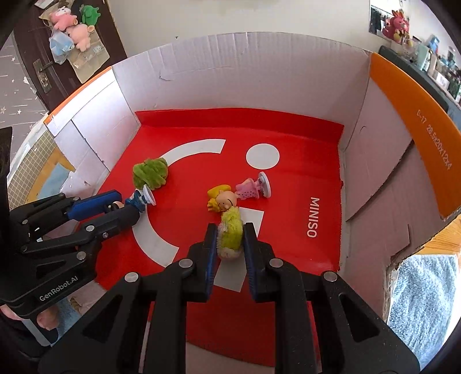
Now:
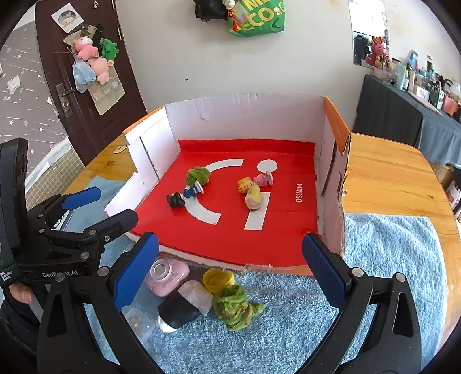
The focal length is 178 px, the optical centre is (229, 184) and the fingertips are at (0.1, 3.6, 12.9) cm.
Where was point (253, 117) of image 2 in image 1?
[242, 74]
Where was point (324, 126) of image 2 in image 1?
[365, 100]
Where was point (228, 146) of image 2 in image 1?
[204, 119]
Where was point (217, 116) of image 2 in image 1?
[185, 74]
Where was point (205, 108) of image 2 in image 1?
[164, 62]
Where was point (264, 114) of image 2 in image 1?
[261, 69]
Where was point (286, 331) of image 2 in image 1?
out of view
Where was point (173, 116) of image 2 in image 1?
[124, 79]
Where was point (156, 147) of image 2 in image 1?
[99, 128]
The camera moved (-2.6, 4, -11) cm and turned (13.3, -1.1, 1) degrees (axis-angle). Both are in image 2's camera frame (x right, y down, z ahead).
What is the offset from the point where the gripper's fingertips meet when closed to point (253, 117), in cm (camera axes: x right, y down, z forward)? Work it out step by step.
Same point in image 1: (242, 74)
Lens distortion: too large to triangulate
Depth by eye ≈ 26.9 cm
Right of the camera ≈ 4.0 cm
Down from the camera ≈ -10.6 cm
Offset = (right, down, depth) - fingertips = (4.0, -10.6, 26.9) - (0.1, 3.6, 12.9) = (3.9, -14.2, 14.0) cm
Between the fingers? no
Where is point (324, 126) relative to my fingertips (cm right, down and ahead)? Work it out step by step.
Same point in image 1: (365, 100)
Lens distortion: too large to triangulate
Depth by eye ≈ 23.1 cm
Right of the camera ≈ 14.4 cm
Down from the camera ≈ -8.6 cm
Offset = (right, down, depth) - fingertips = (14.4, -8.6, 23.1) - (0.1, 3.6, 12.9) = (14.3, -12.2, 10.2) cm
Between the fingers? no
